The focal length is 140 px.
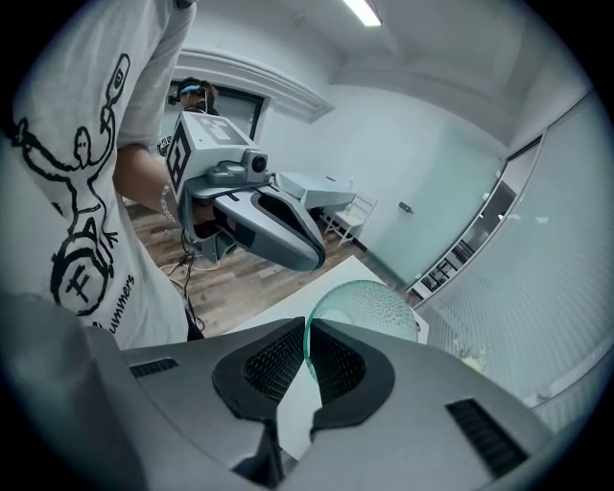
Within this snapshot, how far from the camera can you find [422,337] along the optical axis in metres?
0.54

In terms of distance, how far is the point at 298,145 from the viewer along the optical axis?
8.257 ft

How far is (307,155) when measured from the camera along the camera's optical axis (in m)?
2.55

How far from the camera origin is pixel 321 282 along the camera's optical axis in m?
0.62

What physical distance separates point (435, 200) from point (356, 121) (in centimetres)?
164.4

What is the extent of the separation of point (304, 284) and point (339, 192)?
1251 millimetres

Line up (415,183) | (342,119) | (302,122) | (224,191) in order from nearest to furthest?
(224,191) → (415,183) → (342,119) → (302,122)

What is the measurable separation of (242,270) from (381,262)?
1976mm

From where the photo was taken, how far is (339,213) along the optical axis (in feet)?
7.03

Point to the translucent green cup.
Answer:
(379, 302)

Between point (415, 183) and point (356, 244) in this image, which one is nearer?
point (415, 183)

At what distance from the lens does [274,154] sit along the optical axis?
2381 millimetres

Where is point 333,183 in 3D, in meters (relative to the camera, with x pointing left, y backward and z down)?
(-0.396, -2.097, -0.972)

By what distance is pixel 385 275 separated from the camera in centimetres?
212.5

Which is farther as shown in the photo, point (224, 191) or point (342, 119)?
point (342, 119)

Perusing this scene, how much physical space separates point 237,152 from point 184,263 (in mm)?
1549

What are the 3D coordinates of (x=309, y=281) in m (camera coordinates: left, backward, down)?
(-0.020, -1.552, 0.377)

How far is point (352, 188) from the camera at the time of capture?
2166 mm
